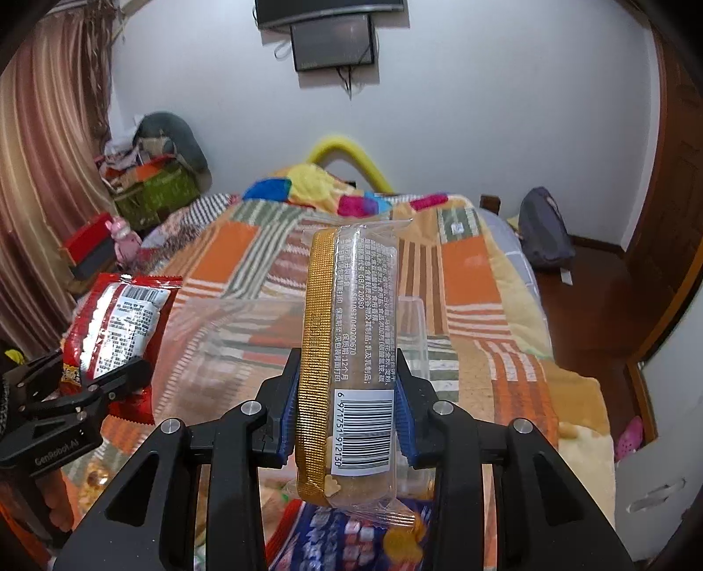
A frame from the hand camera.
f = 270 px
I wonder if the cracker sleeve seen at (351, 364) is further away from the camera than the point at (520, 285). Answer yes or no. no
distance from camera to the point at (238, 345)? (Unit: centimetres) 31.3
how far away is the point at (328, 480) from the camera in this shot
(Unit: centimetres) 7.9
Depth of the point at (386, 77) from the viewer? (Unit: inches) 39.9
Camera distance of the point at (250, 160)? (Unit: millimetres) 1445
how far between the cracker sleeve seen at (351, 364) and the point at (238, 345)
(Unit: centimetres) 26.2
